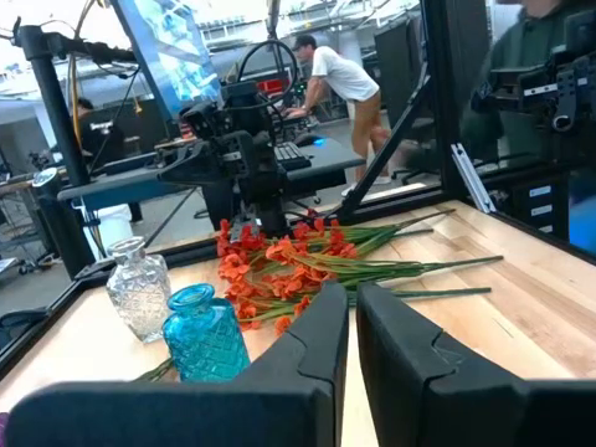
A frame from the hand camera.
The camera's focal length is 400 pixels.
Question: Estimate depth: the spot at 75,97. (in centimeters) Use a full sentence.
Answer: The spot at 75,97 has a depth from the camera of 109.0 centimeters.

Question: distance camera the spot at 40,42
(in centimeters) Use a full sentence.
Answer: From the viewpoint of this photo, the spot at 40,42 is 99.3 centimeters away.

Question: depth from camera for the spot at 191,317
(in centimeters) Use a full sentence.
Answer: From the lens, the spot at 191,317 is about 29.3 centimeters away.

Question: Check if the spot at 29,248 is closer to camera than the spot at 203,92. True or false?
Answer: False

Question: How far apart are the spot at 436,390 and the spot at 40,42 in real space, point to point? (in centimeters) Use a full sentence.
Answer: The distance of the spot at 436,390 from the spot at 40,42 is about 122.6 centimeters.

Question: Guess how far the spot at 436,390 is from the lens. (in centimeters) Use a full sentence.
Answer: The depth of the spot at 436,390 is 5.4 centimeters.

Question: Give the 3D distance separating the spot at 29,248 and the spot at 191,317. (in centimeters) Use a full sentence.
Answer: The 3D distance between the spot at 29,248 and the spot at 191,317 comes to 494.0 centimeters.

Question: Estimate depth: the spot at 183,370. (in centimeters) Use a full sentence.
Answer: From the viewpoint of this photo, the spot at 183,370 is 29.8 centimeters away.

